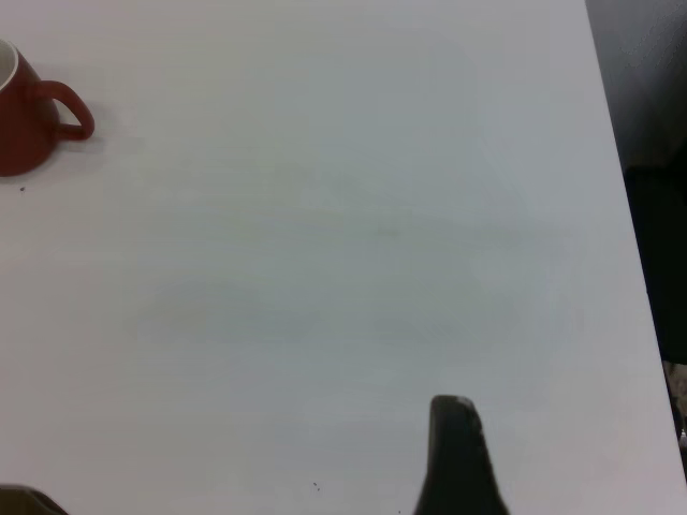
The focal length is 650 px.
**Question:** Quick check: how far is the spot at (524, 233) from the red cup located at (22, 119)?
**Answer:** 0.419 meters

**Question:** distance camera the spot at (104, 321)
**Answer:** 0.510 meters

**Question:** Let me check the distance from the spot at (356, 294) to the spot at (434, 119).
**Answer:** 0.195 meters

